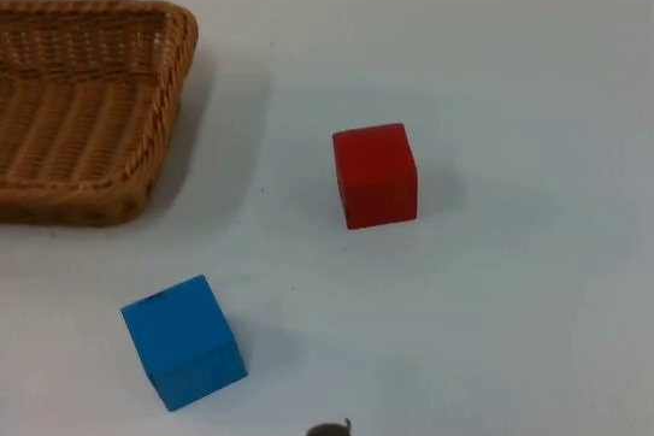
Passing an item from the spot of the red cube at pixel (373, 157) to the spot of the blue cube at pixel (181, 331), which image direction does it move: left or right? -> left
Which has fewer pixel columns between it and the image's right edge: the red cube at pixel (373, 157) or the blue cube at pixel (181, 331)? -> the red cube
Pushing a blind up over this picture from the bottom, which disappears first: the blue cube at pixel (181, 331) or the red cube at pixel (373, 157)? -> the blue cube
